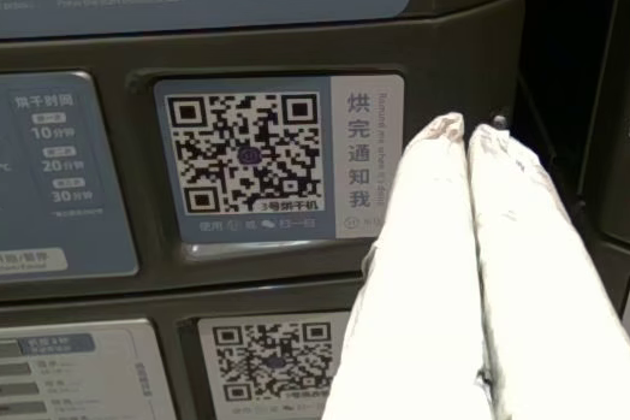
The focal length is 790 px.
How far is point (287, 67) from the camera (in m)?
0.309
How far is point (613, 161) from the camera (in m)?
0.382
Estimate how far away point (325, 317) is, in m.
0.400
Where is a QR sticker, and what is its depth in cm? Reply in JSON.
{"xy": [245, 136], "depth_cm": 32.8}
